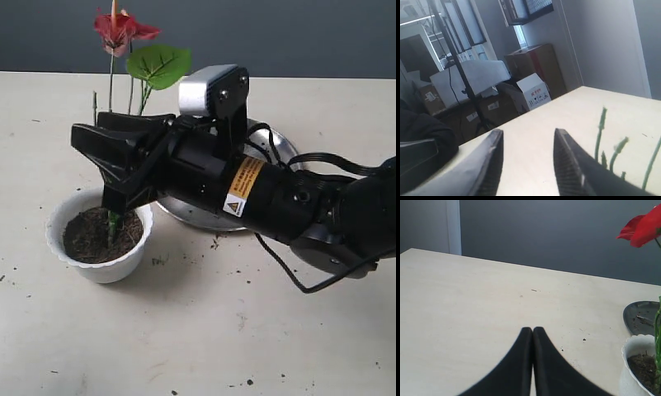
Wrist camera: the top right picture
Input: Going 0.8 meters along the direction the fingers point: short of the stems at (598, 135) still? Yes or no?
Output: No.
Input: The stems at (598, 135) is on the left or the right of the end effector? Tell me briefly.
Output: To reach the stems at (598, 135), the hand has to go right.
